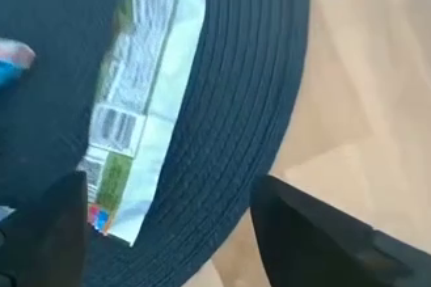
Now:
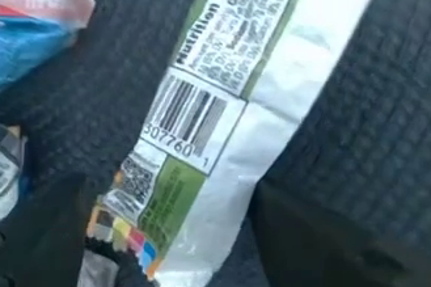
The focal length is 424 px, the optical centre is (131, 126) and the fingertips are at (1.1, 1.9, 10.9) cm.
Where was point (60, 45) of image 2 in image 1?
[13, 76]
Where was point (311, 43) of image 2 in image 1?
[172, 79]
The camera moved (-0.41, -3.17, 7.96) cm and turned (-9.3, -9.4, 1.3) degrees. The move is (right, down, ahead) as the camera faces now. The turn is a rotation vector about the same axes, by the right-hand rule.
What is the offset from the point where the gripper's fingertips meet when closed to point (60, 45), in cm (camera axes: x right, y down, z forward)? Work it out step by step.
Same point in image 1: (13, 76)
Lens distortion: small
Without the rotation = (13, 76) rotated by (9.3, 9.4, -1.3) degrees = (81, 9)
Shift in y = 9 − 45 = -36 px
Pixels from centre = 9 − 126 = -117 px
Depth = (focal length × move down − pixels from centre × move ahead) ÷ shift = (424 × (-3.17) − (-117) × 7.96) ÷ (-36) = (-1344.08 − (-931.32)) ÷ (-36) = -412.76 ÷ (-36) = 11.5 cm
Right of the camera = (x − centre x) × depth ÷ focal length = (60 − 131) × 11.5 ÷ 424 = -1.9 cm
Down from the camera = (y − centre y) × depth ÷ focal length = (45 − 126) × 11.5 ÷ 424 = -2.2 cm
From the fingertips = (right, down, depth) − fingertips = (-1.9, -2.2, 11.5) − (1.1, 1.9, 10.9) = (-3.0, -4.1, 0.6) cm
Would the fingertips close on that exact spot? no
